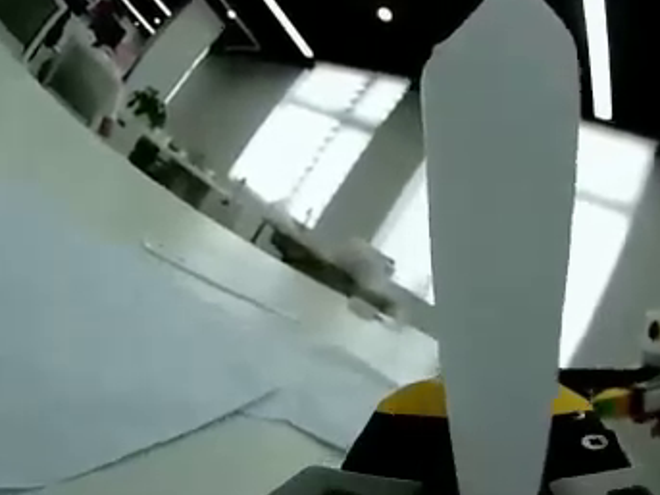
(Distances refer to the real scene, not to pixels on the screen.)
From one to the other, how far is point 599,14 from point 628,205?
1.353 meters

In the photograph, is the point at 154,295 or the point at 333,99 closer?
the point at 154,295

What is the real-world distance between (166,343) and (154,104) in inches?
139.44

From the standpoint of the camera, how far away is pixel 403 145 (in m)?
3.428

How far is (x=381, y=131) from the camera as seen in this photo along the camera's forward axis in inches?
142.69

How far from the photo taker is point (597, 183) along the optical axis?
233.8 cm

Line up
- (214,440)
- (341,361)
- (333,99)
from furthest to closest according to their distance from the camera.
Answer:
(333,99) > (341,361) > (214,440)

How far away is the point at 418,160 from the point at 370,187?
0.475 metres

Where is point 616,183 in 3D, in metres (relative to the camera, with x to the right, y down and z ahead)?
(1.946, -0.402, 2.251)

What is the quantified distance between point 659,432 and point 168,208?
2.911ft

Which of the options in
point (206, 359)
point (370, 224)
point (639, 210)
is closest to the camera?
point (206, 359)

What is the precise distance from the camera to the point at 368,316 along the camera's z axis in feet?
4.437

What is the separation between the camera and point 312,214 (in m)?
3.718

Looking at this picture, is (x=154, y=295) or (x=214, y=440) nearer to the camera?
(x=214, y=440)

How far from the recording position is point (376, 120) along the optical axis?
3790 millimetres

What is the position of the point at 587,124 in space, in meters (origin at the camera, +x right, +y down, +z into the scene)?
(1.944, -0.933, 2.538)

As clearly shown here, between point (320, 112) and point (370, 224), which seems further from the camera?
point (320, 112)

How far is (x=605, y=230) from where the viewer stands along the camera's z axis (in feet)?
7.228

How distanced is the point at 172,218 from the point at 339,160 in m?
3.222

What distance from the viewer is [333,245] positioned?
343.8cm

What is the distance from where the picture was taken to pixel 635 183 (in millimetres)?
2161

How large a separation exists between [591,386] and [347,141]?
3726 millimetres

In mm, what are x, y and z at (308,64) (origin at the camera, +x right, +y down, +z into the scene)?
(-388, -2293, 4895)
